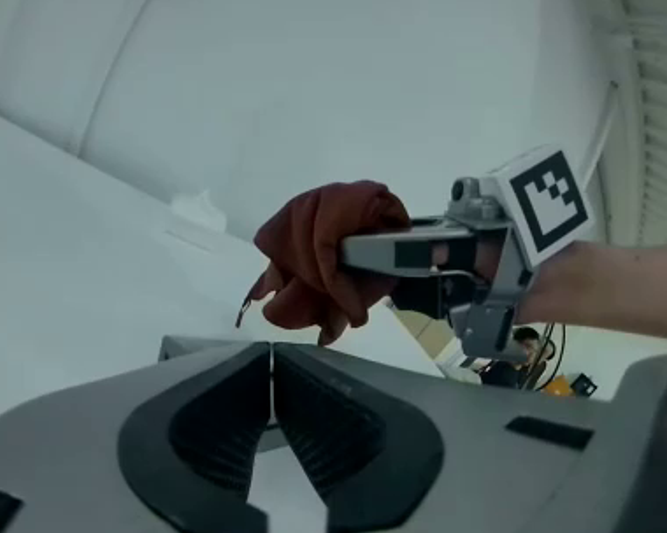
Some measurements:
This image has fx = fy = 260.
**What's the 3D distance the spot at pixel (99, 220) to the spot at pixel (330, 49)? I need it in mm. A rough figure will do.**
approx 581 millimetres

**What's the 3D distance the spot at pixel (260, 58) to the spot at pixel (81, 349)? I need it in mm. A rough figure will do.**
approx 586 millimetres

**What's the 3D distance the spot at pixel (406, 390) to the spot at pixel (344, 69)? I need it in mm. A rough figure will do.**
approx 644 millimetres

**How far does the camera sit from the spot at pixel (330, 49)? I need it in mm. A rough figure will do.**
It's about 476 millimetres away.

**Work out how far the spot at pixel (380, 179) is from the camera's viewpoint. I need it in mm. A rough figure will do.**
Approximately 692 millimetres.

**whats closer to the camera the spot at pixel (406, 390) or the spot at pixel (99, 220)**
The spot at pixel (406, 390) is closest.

